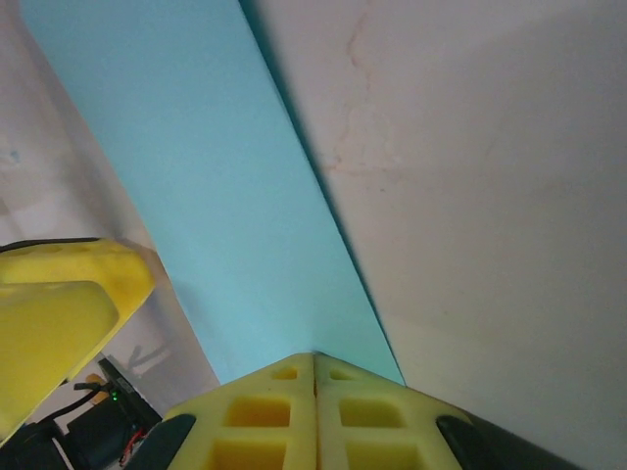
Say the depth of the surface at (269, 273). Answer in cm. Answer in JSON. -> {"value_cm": 9.0}
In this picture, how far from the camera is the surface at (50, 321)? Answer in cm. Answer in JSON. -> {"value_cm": 10.4}
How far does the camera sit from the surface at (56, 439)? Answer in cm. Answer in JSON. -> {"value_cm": 38.7}
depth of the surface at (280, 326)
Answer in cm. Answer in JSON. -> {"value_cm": 9.8}
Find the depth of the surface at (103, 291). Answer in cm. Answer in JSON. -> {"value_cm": 11.7}
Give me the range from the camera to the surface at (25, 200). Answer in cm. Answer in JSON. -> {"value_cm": 37.2}
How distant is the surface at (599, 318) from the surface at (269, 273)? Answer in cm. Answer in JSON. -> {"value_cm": 6.3}
